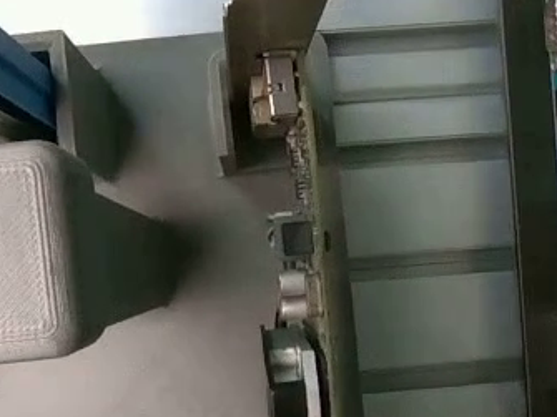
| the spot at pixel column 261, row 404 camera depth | 22 cm |
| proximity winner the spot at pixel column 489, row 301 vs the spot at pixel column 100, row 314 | the spot at pixel column 100, row 314 |
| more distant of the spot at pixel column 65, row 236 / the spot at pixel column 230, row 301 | the spot at pixel column 230, row 301 |
